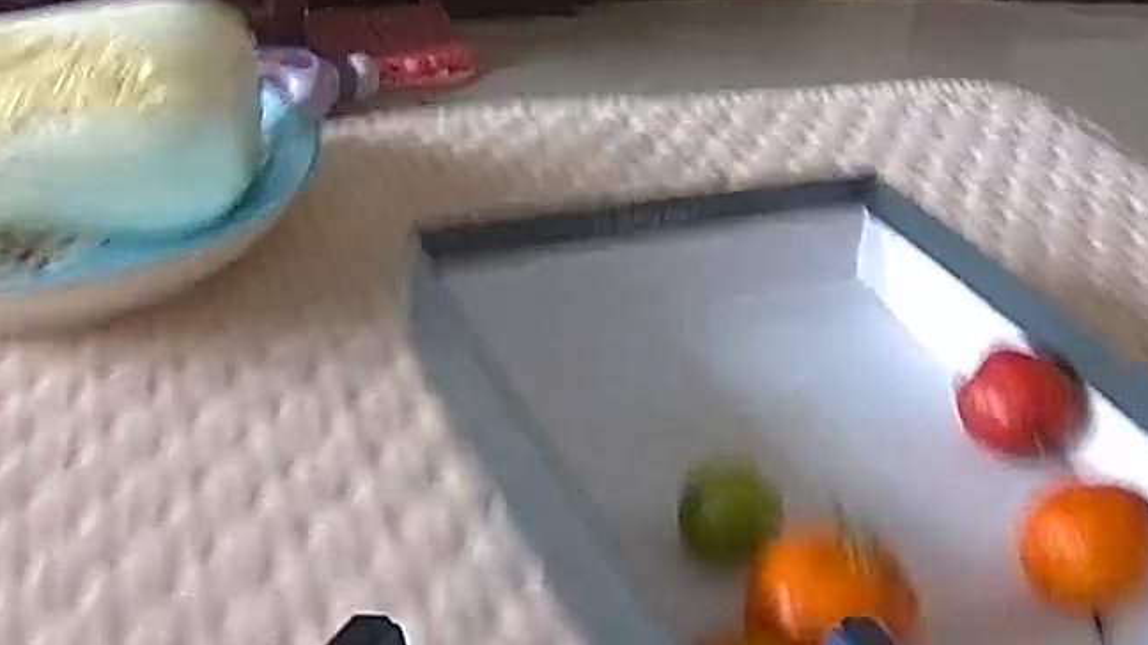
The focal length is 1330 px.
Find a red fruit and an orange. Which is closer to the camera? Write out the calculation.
Red fruit: at (1019, 406), depth ≈ 37.0 cm
Orange: at (1086, 543), depth ≈ 31.0 cm
Compare the depths: 31.0 < 37.0
Closer to the camera: orange
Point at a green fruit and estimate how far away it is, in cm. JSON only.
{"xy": [732, 511], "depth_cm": 32.4}
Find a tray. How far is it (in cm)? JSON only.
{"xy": [812, 326], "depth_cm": 44.5}
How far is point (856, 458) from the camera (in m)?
0.381
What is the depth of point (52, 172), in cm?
42.1
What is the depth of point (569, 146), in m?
0.572
